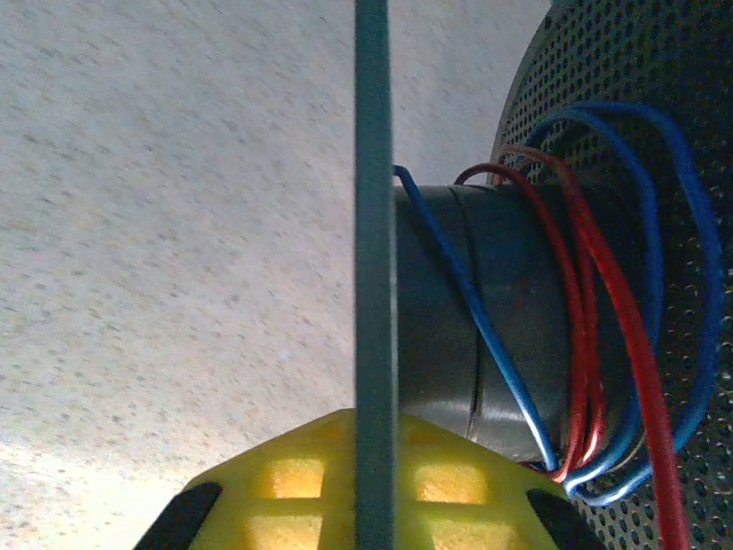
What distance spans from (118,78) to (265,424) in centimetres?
25.5

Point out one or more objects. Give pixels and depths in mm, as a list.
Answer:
- spool (441, 344): 115 mm

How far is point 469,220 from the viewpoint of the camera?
0.125 m

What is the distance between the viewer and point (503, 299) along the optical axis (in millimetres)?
119

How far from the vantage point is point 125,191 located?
25.5cm

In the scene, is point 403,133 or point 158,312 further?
point 403,133

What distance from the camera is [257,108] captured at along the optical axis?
289 millimetres

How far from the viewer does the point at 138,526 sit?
0.305 m

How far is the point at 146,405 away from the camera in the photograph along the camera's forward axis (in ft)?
0.951

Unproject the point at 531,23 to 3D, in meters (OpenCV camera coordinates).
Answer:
(0.159, -0.241, 0.424)

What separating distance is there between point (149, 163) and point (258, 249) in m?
0.088

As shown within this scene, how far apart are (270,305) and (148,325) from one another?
83mm

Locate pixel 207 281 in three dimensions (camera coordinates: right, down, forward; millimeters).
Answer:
(-105, 5, 296)

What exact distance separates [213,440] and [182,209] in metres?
0.169

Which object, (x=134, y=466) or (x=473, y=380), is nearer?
(x=473, y=380)

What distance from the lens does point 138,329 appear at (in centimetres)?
27.6

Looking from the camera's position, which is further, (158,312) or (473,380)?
(158,312)

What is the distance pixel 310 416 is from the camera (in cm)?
37.3
